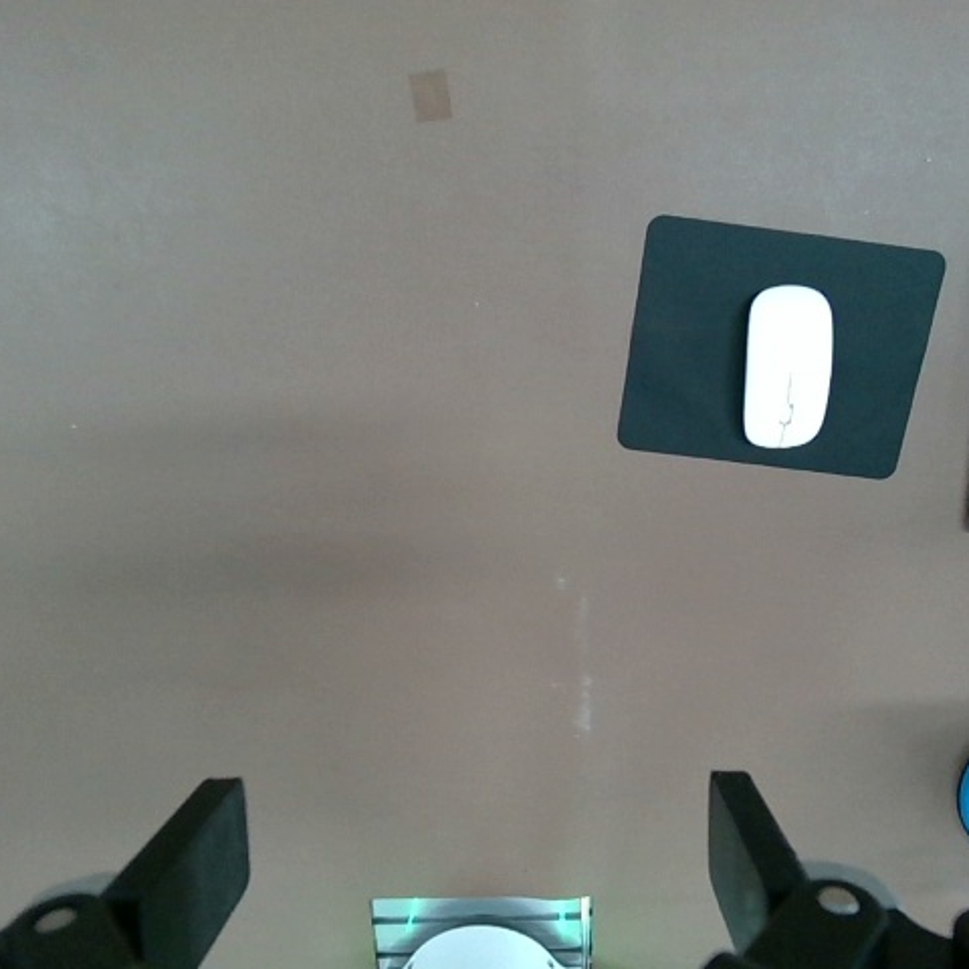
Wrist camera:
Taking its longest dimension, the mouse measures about 11.1 cm.
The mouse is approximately 5.8 cm in width.
